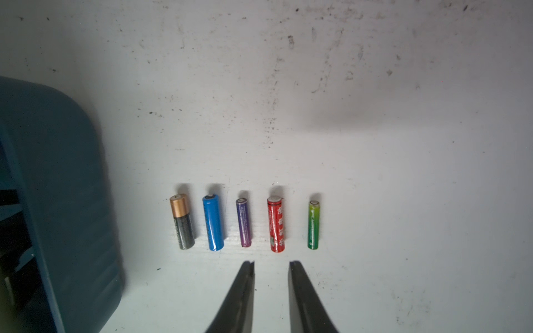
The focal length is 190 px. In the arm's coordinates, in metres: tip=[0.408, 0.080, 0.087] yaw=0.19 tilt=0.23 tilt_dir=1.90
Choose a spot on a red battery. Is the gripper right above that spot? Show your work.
Red battery: pixel (274, 200)
Spot straight below the gripper: (270, 209)
Offset right in the picture ~ 0.004 m
Offset up in the picture ~ 0.006 m
Picture right, in the arm's axes = (cos(yaw), sin(yaw)) = (cos(0.19), sin(0.19)) = (0.982, 0.189)
Picture up, in the arm's axes = (-sin(yaw), cos(yaw)) = (-0.189, 0.982)
Move = offset right * picture right + offset up * picture up = 0.004 * (0.982, 0.189) + 0.006 * (-0.189, 0.982) = (0.003, 0.007) m
Target = tip + move = (0.408, 0.080) + (0.003, 0.007) = (0.411, 0.087) m
Length of the move = sqrt(0.003**2 + 0.007**2) = 0.008 m
Lined up (within 0.02 m)? 0.008 < 0.02, so yes
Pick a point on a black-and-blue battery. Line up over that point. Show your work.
Black-and-blue battery: pixel (211, 206)
Spot straight below the gripper: (270, 209)
Offset right in the picture ~ -0.051 m
Offset up in the picture ~ 0.002 m
Picture right, in the arm's axes = (cos(yaw), sin(yaw)) = (cos(0.19), sin(0.19)) = (0.982, 0.189)
Picture up, in the arm's axes = (-sin(yaw), cos(yaw)) = (-0.189, 0.982)
Move = offset right * picture right + offset up * picture up = -0.051 * (0.982, 0.189) + 0.002 * (-0.189, 0.982) = (-0.050, -0.008) m
Target = tip + move = (0.408, 0.080) + (-0.050, -0.008) = (0.358, 0.072) m
Length of the move = sqrt((-0.050)**2 + (-0.008)**2) = 0.051 m
Already lined up (within 0.02 m)? 0.051 >= 0.02, so no
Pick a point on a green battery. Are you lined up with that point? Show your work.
Green battery: pixel (313, 204)
Spot straight below the gripper: (270, 209)
Offset right in the picture ~ 0.039 m
Offset up in the picture ~ 0.003 m
Picture right, in the arm's axes = (cos(yaw), sin(yaw)) = (cos(0.19), sin(0.19)) = (0.982, 0.189)
Picture up, in the arm's axes = (-sin(yaw), cos(yaw)) = (-0.189, 0.982)
Move = offset right * picture right + offset up * picture up = 0.039 * (0.982, 0.189) + 0.003 * (-0.189, 0.982) = (0.038, 0.010) m
Target = tip + move = (0.408, 0.080) + (0.038, 0.010) = (0.446, 0.090) m
Length of the move = sqrt(0.038**2 + 0.010**2) = 0.039 m
Lined up (within 0.02 m)? 0.039 >= 0.02, so no
